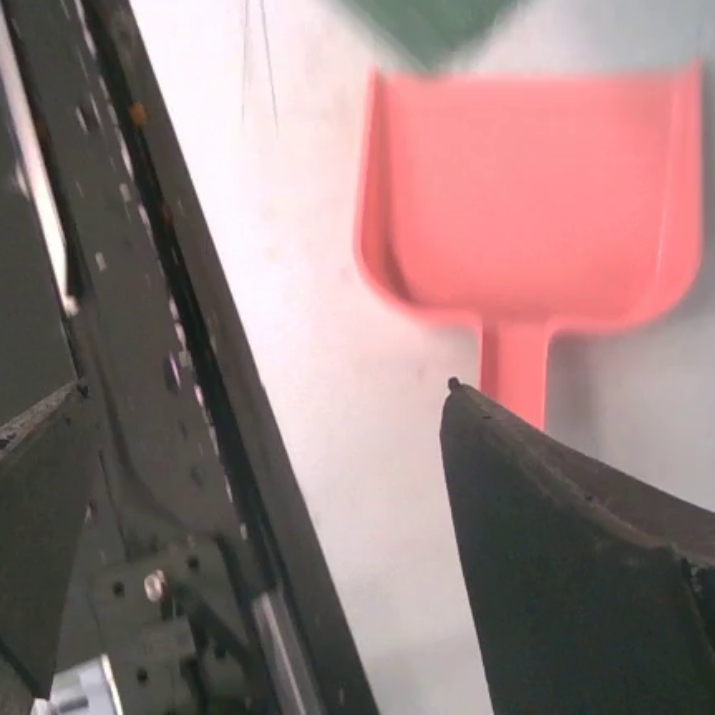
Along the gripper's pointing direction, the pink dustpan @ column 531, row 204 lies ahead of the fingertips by 6 inches.
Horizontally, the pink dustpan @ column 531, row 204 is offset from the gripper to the right.
